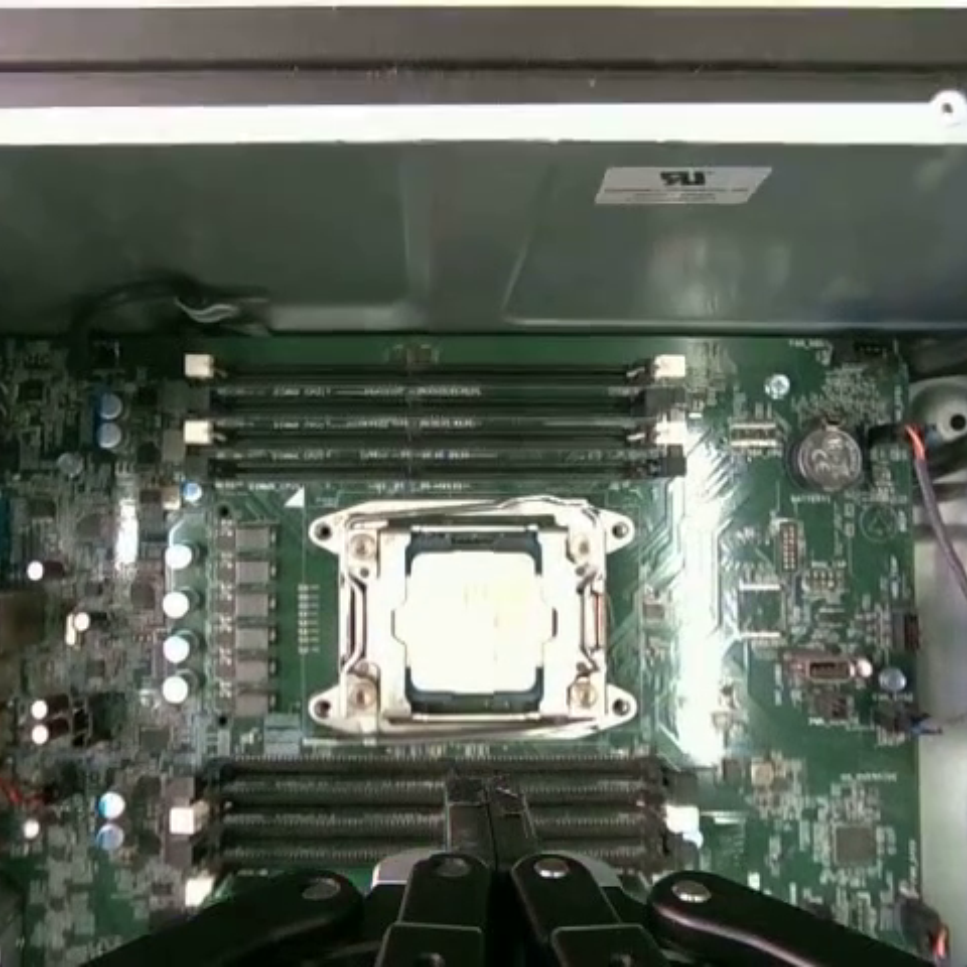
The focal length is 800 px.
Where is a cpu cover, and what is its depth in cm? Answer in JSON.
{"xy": [470, 528], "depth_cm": 25.0}
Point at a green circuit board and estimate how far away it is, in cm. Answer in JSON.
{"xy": [794, 585], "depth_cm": 25.6}
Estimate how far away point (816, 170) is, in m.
0.144
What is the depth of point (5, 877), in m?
0.249
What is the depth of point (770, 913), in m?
0.100
